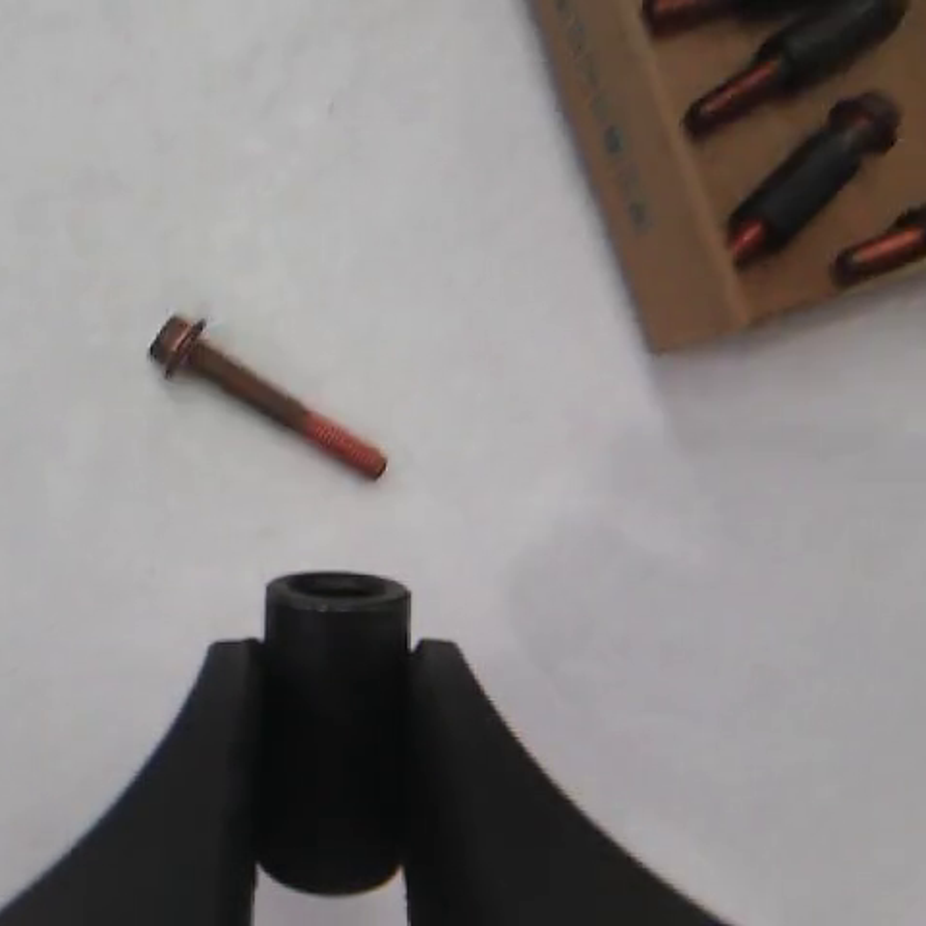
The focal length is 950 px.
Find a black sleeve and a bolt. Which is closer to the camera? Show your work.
Black sleeve: at (336, 745), depth: about 10.4 cm
Bolt: at (267, 400), depth: about 27.1 cm
Comparison: 10.4 < 27.1
Answer: black sleeve
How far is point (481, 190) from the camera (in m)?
0.289
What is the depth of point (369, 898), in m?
0.276
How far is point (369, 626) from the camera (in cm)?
10.6
